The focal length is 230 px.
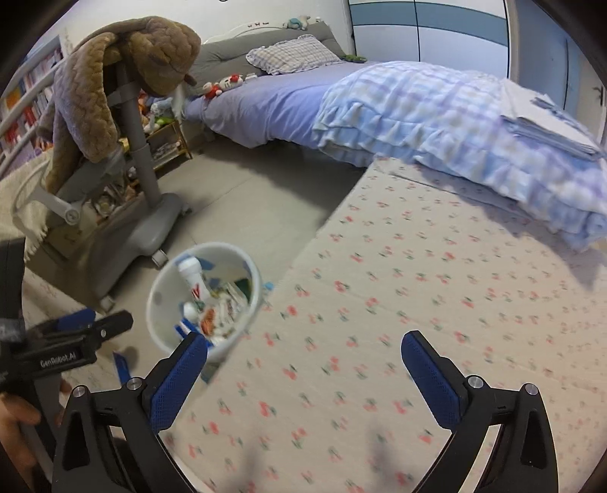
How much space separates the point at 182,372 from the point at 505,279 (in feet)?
1.151

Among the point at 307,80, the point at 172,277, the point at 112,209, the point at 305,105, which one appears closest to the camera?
the point at 172,277

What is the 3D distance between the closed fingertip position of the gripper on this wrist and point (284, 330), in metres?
0.120

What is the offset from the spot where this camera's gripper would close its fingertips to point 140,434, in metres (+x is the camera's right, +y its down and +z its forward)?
(-0.047, 0.010, -0.089)

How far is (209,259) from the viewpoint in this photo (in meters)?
0.365

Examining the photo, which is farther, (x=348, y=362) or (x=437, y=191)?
(x=437, y=191)

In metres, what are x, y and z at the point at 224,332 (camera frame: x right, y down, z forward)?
(-0.115, 0.093, 0.311)

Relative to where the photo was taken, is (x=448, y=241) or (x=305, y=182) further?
(x=305, y=182)

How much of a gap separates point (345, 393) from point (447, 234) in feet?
0.810

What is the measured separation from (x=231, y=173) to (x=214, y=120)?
1.104ft

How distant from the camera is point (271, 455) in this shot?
6.47 inches

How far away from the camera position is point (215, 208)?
3.065ft

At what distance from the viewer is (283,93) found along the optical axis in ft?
2.133

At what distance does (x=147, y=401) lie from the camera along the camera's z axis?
0.056 metres

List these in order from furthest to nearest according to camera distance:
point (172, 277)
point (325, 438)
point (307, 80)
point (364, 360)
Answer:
point (307, 80), point (172, 277), point (364, 360), point (325, 438)

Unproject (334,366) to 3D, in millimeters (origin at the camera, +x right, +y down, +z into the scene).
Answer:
(29, 97, 213)

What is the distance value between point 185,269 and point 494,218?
506 millimetres

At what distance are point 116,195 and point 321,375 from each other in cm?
166.2

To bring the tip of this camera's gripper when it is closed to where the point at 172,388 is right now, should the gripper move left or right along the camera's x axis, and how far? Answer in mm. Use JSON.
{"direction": "left", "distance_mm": 52}

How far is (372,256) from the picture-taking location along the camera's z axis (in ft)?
0.926

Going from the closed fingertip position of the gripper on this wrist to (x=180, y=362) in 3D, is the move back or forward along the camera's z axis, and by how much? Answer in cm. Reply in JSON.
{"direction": "back", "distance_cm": 4.9}

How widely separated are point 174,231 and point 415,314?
981mm

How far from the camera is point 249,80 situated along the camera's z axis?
1085 mm

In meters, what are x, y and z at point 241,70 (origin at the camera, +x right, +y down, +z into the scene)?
(-0.428, -1.309, 1.105)

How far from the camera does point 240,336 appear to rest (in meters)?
0.254

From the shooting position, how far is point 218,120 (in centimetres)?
99.9

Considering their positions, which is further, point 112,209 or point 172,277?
point 112,209
